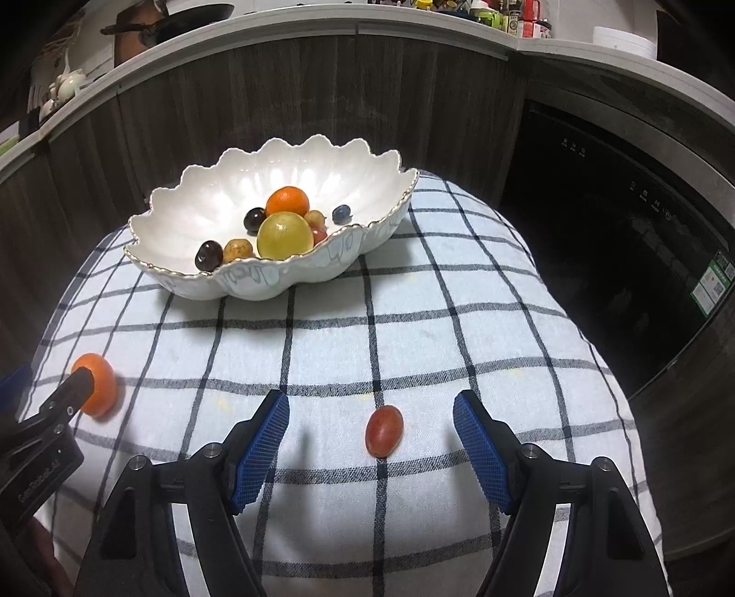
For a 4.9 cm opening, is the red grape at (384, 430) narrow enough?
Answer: Yes
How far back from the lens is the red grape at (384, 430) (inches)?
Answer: 5.3 in, roughly.
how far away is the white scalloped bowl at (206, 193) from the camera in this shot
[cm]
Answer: 28.2 cm from the camera.
